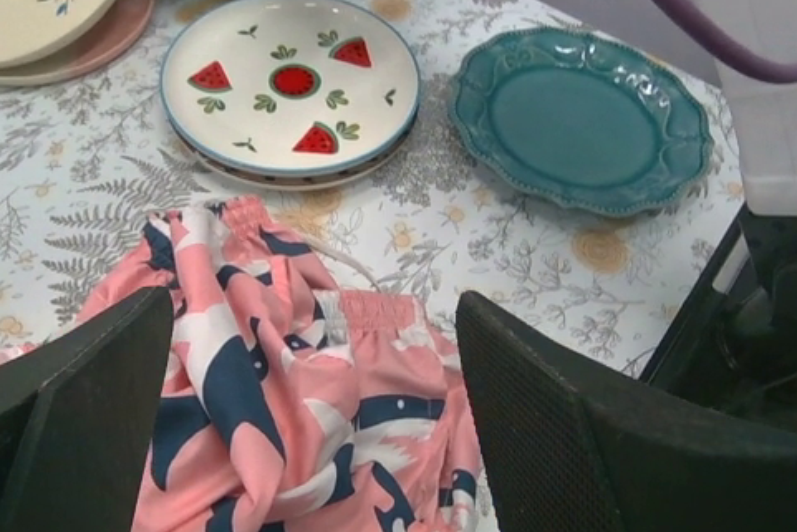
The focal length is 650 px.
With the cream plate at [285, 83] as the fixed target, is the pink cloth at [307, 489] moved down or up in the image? Up.
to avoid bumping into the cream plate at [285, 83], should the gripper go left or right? Right.
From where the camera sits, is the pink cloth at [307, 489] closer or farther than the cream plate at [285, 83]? Closer.
